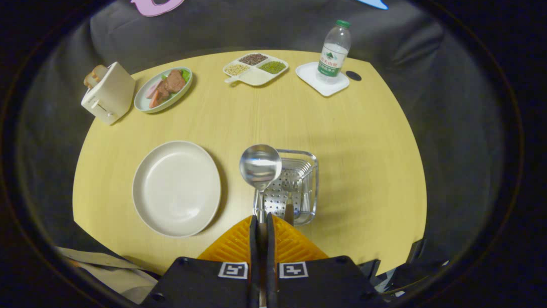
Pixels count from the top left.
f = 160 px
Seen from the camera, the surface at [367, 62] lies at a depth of 47.0 centimeters.
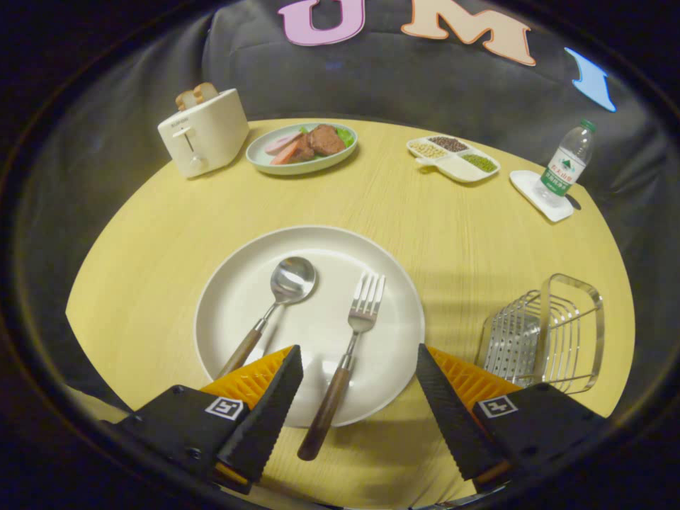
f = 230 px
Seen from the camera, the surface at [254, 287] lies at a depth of 23.1 centimeters.
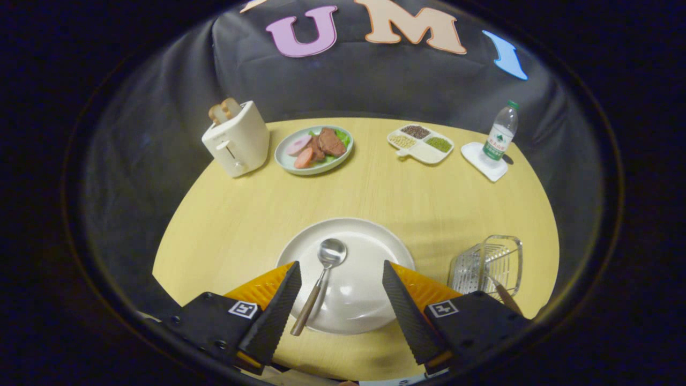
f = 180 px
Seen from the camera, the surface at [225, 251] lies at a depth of 29.9 centimeters.
